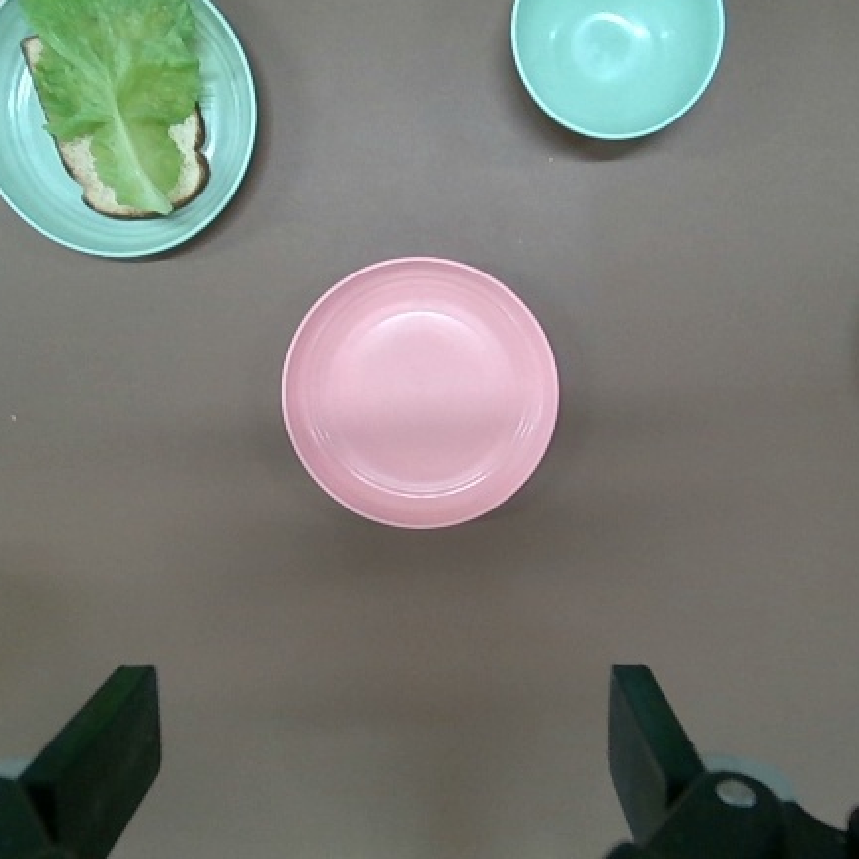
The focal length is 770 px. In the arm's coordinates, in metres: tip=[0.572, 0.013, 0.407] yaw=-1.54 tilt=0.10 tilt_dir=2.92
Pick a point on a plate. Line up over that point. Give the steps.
Plate: at (421, 386)
Spot straight below the gripper: (435, 372)
Error right in the image ~ -0.010 m
Error up in the image ~ -0.010 m
Image right, in the arm's axes = (cos(yaw), sin(yaw)) = (cos(-1.54), sin(-1.54)) = (0.031, -1.000)
Image up, in the arm's axes = (-sin(yaw), cos(yaw)) = (1.000, 0.031)
Move = error right * image right + error up * image up = -0.010 * (0.031, -1.000) + (-0.010) * (1.000, 0.031) = (-0.010, 0.010) m
New position = tip + move = (0.572, 0.013) + (-0.010, 0.010) = (0.562, 0.023) m
Length of the move = sqrt((-0.010)**2 + 0.010**2) = 0.014 m
Already lined up (within 0.02 m)? 0.014 < 0.02, so yes
